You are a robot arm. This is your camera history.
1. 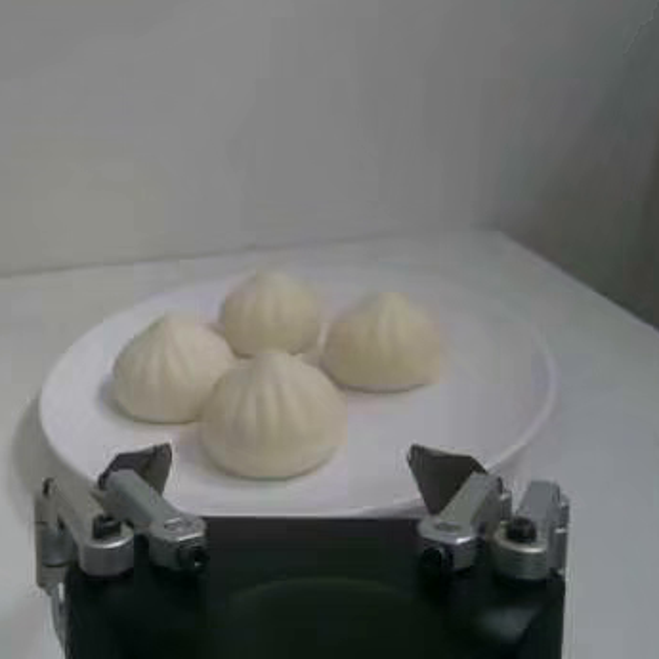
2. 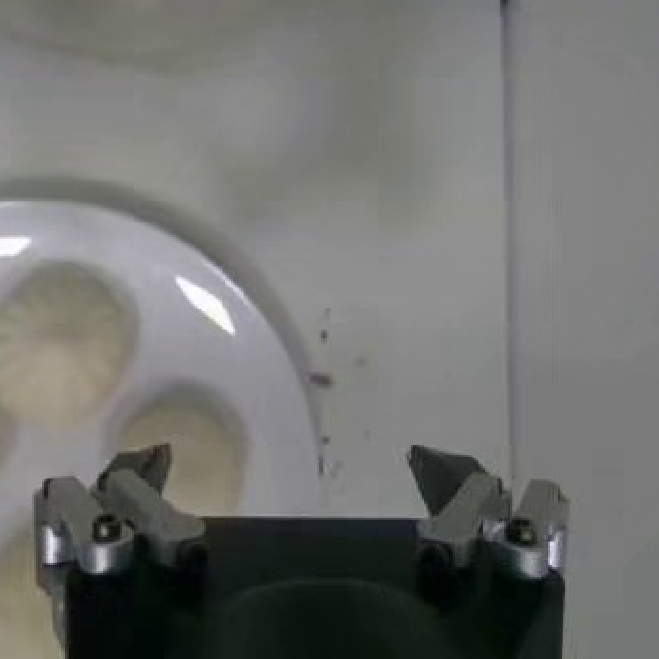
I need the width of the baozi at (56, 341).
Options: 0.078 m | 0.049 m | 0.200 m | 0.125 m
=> 0.078 m
